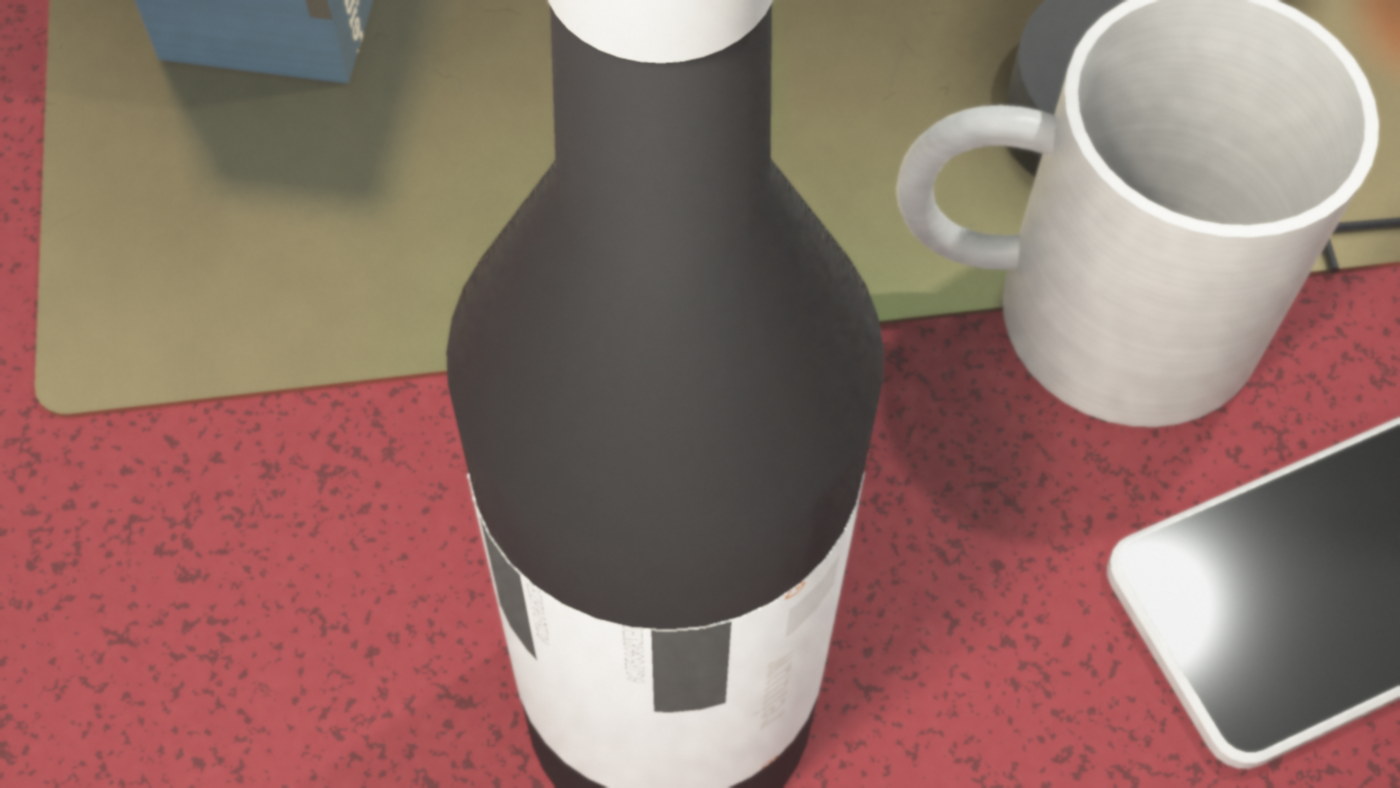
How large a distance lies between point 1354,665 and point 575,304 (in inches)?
11.51

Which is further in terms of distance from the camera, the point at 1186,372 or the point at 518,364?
the point at 1186,372

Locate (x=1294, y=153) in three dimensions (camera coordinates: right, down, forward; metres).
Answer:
(0.160, -0.065, 0.491)

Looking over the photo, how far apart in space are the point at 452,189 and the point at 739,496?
0.927ft

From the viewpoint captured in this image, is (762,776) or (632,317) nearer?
(632,317)

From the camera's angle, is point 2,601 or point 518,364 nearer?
point 518,364

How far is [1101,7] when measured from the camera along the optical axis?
56.5 centimetres

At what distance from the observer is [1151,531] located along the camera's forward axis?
497 mm

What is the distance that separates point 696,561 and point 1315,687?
240mm

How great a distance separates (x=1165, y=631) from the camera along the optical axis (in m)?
0.483

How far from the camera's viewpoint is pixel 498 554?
1.123 feet

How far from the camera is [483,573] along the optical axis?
19.59 inches

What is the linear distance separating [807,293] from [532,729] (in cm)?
19.7

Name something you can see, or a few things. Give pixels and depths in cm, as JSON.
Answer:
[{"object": "mug", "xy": [1191, 147], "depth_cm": 52.0}]

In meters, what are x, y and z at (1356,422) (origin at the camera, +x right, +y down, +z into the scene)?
(0.188, 0.008, 0.522)

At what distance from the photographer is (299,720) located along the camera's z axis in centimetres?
47.7

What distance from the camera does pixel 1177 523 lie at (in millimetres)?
498

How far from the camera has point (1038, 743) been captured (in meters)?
0.477
